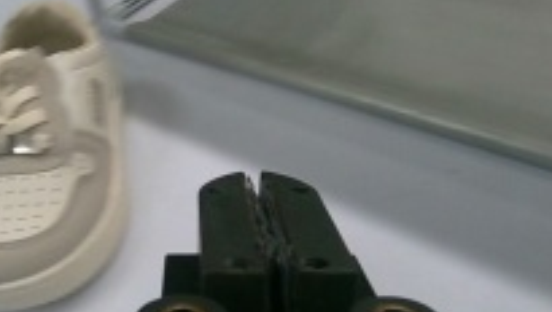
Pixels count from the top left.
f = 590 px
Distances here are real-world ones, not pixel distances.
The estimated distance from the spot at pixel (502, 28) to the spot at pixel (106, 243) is 249 millimetres.
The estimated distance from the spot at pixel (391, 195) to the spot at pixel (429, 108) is 59 millimetres.
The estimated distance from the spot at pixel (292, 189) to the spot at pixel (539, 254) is 167 millimetres.
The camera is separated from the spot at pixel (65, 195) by 230 millimetres.
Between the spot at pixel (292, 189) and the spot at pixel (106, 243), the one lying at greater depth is the spot at pixel (106, 243).
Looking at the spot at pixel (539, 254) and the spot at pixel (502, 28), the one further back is the spot at pixel (502, 28).
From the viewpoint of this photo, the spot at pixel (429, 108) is 300 millimetres away.
